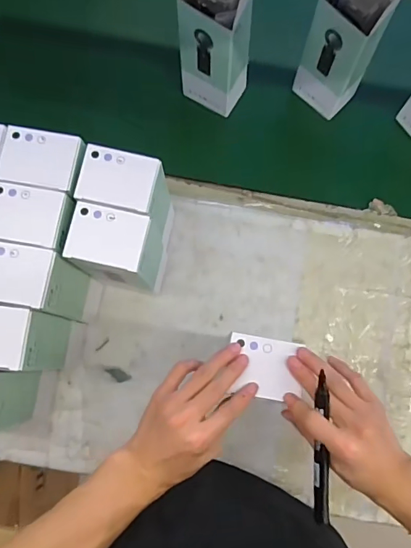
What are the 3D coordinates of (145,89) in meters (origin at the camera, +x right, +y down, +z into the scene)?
(-0.102, -0.319, 0.814)

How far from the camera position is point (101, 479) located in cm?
40.7

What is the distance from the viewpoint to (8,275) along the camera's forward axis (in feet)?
1.576

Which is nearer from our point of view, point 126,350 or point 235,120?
point 126,350

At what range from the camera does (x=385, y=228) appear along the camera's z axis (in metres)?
0.686

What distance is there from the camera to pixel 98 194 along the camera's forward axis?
1.625 ft

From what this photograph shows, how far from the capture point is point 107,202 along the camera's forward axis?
494mm

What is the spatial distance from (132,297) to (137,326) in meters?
0.042

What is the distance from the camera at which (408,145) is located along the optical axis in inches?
28.52

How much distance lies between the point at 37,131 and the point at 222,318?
0.333 m

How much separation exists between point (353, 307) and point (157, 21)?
1.820ft

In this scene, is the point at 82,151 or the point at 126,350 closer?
the point at 82,151

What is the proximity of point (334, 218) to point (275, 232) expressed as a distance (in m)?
0.098

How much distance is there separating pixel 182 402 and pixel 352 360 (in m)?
0.324

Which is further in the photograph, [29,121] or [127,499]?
[29,121]

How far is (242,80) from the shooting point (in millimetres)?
706

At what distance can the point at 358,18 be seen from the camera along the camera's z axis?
564 mm

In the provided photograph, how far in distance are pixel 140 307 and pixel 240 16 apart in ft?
1.282

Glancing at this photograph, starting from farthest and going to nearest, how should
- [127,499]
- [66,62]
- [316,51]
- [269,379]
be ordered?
[66,62] → [316,51] → [269,379] → [127,499]

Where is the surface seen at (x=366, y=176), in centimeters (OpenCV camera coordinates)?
(27.3, -16.4, 76.6)

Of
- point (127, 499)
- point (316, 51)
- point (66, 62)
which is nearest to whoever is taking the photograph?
point (127, 499)

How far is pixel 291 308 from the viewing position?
650 millimetres

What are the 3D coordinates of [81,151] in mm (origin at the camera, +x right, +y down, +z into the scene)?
(-132, -130, 502)
